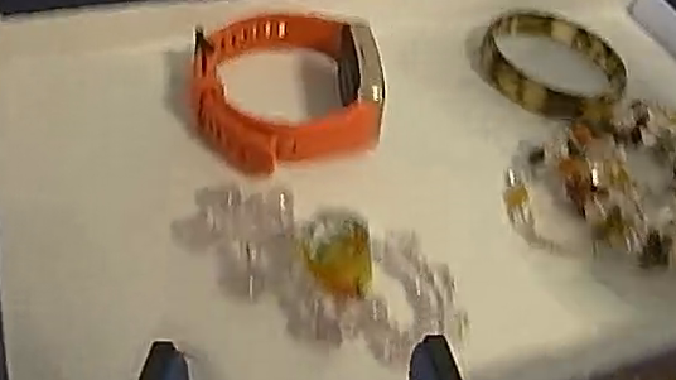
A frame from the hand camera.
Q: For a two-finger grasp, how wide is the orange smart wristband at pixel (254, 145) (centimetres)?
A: 6.2 centimeters
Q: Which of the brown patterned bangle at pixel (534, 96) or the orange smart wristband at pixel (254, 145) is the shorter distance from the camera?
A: the orange smart wristband
